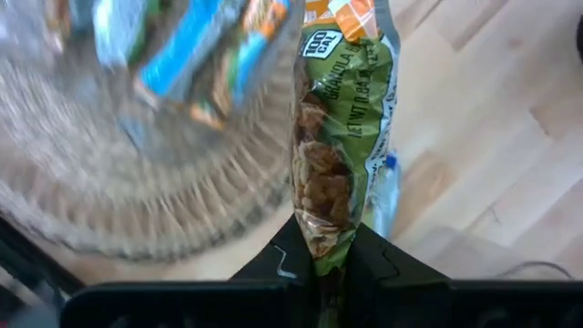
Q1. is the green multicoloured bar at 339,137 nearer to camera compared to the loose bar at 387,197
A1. Yes.

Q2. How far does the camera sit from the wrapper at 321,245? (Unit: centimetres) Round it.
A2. About 7 centimetres.

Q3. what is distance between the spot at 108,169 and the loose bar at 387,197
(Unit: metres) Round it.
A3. About 0.26 metres.

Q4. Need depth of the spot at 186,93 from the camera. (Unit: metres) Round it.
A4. About 0.25 metres.

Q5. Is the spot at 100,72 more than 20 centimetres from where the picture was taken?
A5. Yes.

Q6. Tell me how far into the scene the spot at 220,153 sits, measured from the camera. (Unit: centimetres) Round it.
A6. About 27 centimetres.

